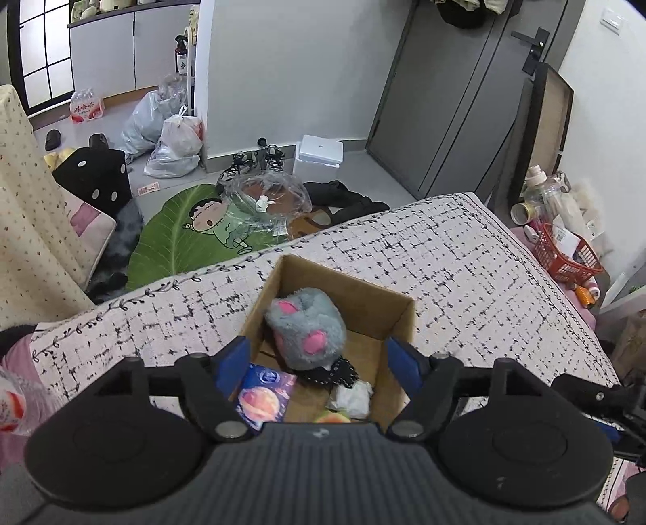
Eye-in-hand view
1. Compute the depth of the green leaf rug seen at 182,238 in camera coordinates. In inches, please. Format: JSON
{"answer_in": 38.2}
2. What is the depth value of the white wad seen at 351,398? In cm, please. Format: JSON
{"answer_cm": 29.2}
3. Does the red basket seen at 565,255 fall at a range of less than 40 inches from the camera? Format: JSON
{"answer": true}
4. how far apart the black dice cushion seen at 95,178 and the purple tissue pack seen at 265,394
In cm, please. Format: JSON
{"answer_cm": 98.5}
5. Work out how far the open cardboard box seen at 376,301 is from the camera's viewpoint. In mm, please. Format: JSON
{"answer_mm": 324}
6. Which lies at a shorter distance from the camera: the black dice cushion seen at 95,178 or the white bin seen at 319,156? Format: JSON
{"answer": "black dice cushion"}
